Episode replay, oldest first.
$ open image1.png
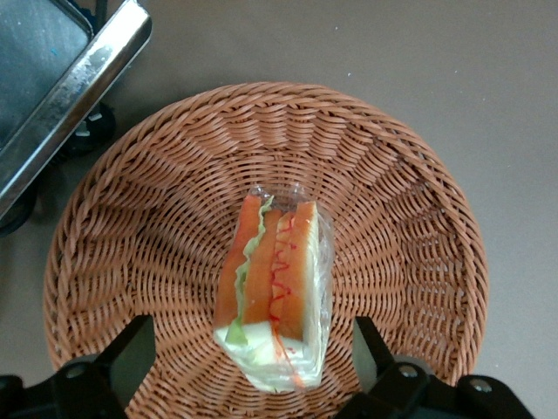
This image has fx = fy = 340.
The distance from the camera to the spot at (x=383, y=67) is 11 inches.
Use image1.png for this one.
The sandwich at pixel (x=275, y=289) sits 6 inches from the camera.
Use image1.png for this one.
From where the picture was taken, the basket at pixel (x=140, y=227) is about 10 inches away.
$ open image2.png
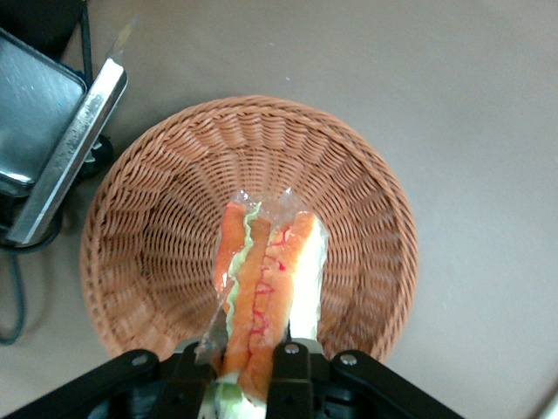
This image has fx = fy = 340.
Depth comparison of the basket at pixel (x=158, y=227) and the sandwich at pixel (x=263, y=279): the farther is the basket.
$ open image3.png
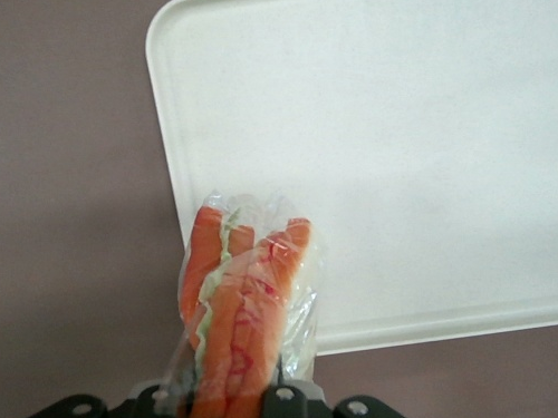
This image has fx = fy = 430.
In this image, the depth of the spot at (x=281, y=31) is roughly 12 inches.
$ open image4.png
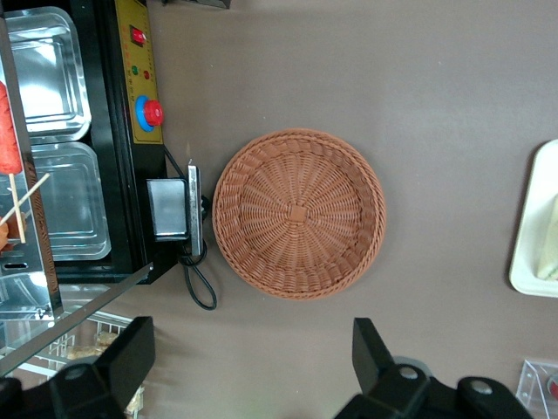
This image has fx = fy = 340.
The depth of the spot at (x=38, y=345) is 13 inches.
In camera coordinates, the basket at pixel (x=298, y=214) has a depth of 24 inches.
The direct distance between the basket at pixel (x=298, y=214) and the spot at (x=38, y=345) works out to 16 inches.
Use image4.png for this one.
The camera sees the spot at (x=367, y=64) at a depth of 22 inches.
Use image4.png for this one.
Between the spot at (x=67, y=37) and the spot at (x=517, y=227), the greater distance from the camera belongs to the spot at (x=517, y=227).
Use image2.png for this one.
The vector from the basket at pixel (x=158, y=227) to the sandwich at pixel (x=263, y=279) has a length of 8 inches.
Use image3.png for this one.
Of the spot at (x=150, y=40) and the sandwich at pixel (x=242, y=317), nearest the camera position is the sandwich at pixel (x=242, y=317).
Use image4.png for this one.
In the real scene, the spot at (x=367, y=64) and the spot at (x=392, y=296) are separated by 16 inches, point to point.
